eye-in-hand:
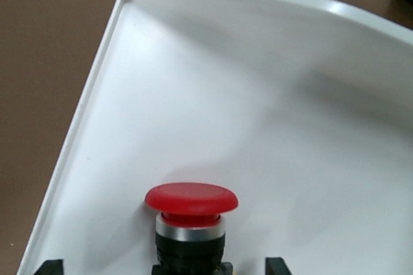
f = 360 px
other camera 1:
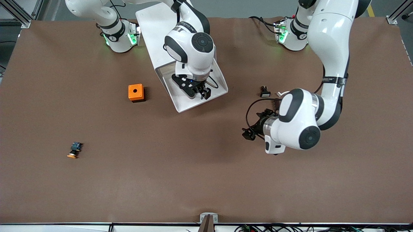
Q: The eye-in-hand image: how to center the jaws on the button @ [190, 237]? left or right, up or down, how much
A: 1.2 centimeters to the right and 2.1 centimeters up
